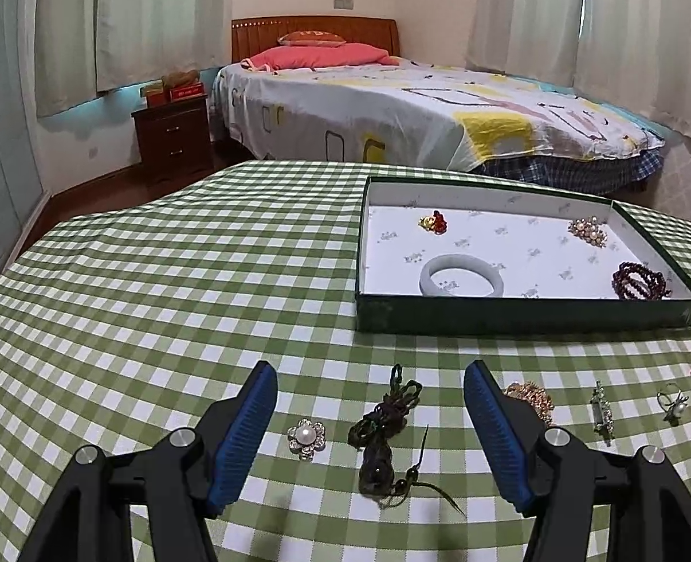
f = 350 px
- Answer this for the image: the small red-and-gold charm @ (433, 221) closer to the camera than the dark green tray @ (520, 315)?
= No.
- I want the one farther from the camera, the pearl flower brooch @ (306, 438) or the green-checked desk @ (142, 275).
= green-checked desk
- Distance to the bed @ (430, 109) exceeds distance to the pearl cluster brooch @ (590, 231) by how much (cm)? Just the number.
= 24.6
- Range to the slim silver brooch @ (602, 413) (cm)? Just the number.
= 16.6
